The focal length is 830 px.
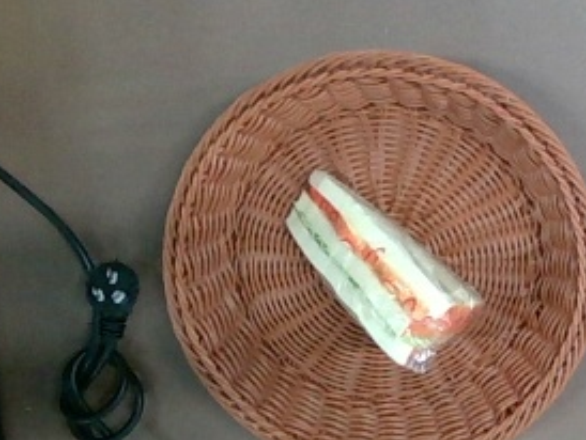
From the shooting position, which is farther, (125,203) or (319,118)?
(125,203)

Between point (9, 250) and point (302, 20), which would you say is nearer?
point (302, 20)

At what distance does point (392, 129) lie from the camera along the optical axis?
0.568 m

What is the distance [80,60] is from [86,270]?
149mm

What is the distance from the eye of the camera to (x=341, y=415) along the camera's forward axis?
606 millimetres

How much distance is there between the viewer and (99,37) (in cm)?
60.9

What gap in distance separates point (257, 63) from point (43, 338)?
0.263 m

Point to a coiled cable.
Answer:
(108, 353)

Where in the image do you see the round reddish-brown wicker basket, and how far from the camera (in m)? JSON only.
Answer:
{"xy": [469, 137], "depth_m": 0.560}

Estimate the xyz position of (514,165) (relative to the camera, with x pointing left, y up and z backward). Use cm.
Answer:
(-15.1, 3.7, -55.2)

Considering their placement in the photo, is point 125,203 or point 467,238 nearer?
point 467,238

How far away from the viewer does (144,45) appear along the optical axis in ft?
1.981

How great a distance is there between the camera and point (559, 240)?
0.544 m

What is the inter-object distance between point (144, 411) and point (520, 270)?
30.6cm

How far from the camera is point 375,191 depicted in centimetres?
57.7

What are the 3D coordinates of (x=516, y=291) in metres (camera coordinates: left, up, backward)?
(-0.159, -0.051, -0.577)

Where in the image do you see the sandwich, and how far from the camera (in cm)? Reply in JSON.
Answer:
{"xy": [386, 270], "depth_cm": 50.2}

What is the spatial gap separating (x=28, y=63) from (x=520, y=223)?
360mm

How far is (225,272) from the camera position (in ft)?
1.988

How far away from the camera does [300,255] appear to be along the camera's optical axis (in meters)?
0.591
